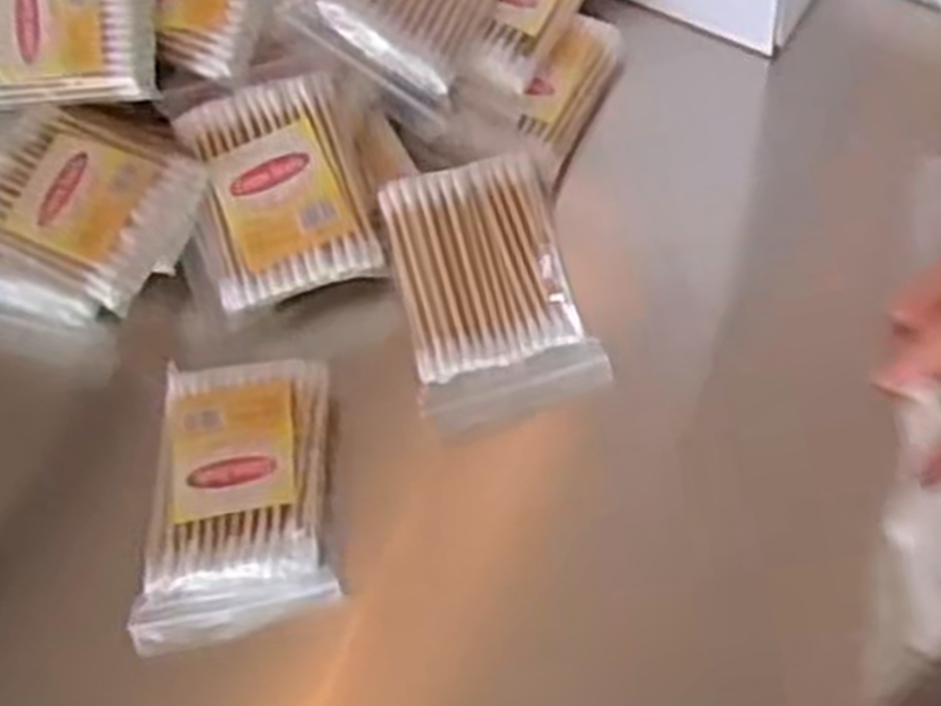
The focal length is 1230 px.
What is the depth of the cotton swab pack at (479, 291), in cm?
42.3
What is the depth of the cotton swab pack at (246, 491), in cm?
39.6
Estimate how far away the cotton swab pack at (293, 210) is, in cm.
42.4
